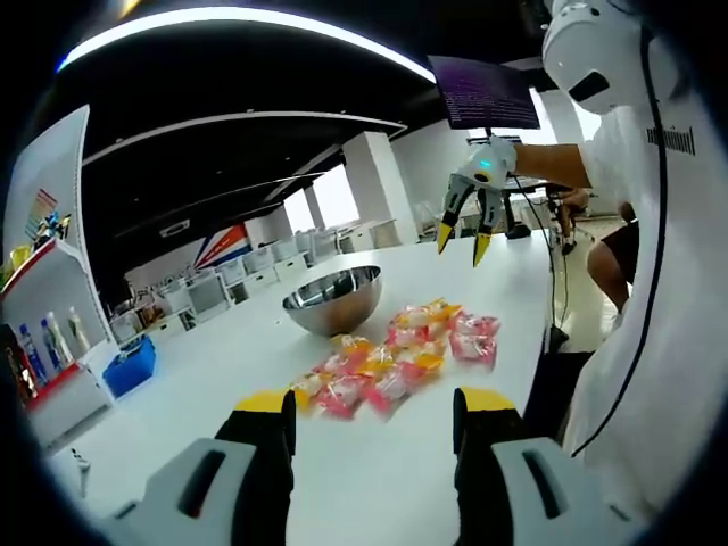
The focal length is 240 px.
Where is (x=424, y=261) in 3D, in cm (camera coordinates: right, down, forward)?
(16.6, -5.1, 75.6)

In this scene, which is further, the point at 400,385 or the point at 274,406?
the point at 400,385

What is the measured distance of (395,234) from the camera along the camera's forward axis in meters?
4.105

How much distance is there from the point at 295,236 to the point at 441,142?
141.77 inches

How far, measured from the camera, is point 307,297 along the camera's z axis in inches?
19.44

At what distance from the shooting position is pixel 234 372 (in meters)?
0.394

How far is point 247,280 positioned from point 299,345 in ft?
7.071

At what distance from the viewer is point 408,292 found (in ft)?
1.779

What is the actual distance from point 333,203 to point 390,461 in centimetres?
556.3

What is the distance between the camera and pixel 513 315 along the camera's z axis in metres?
0.312

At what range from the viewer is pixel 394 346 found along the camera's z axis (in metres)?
0.331

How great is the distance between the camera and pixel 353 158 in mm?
4346

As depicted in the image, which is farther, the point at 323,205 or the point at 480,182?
the point at 323,205

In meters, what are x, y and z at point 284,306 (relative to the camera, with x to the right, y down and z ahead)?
(-0.160, 0.054, 0.413)

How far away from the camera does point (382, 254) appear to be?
109.8cm

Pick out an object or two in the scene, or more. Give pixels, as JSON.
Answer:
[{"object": "steel bowl", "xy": [332, 299]}, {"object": "blue box", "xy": [133, 362]}, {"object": "white shelf", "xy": [51, 296]}]

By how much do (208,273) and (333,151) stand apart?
3.904m

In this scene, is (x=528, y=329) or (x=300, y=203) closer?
(x=528, y=329)
